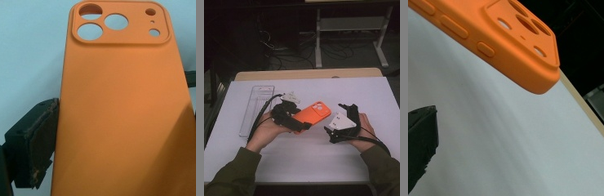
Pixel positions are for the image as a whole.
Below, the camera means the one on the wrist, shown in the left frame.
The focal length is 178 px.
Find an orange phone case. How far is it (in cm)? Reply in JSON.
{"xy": [127, 110], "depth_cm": 9.6}
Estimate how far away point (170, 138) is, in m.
0.092
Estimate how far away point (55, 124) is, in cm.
8.9
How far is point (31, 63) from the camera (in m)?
0.237
